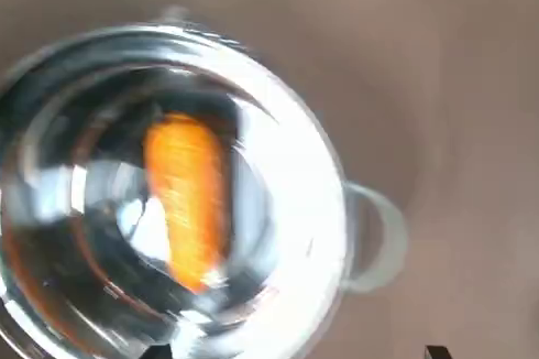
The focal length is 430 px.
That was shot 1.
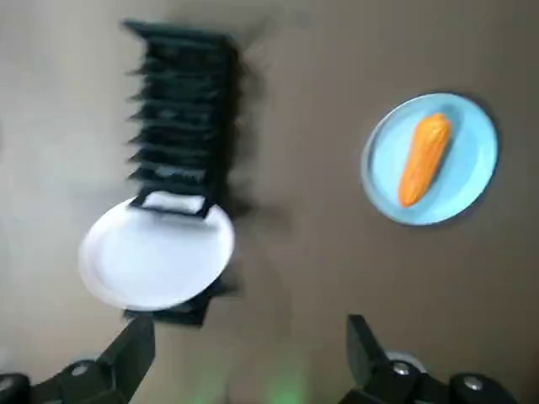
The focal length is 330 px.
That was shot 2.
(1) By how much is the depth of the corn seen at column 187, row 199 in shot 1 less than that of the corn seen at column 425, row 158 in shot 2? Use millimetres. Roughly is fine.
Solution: 119 millimeters
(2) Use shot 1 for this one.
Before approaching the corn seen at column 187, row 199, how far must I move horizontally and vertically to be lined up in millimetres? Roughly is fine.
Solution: Left by 97 millimeters and up by 35 millimeters
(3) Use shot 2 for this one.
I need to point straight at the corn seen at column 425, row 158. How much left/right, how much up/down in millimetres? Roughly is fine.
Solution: Right by 218 millimeters and up by 82 millimeters
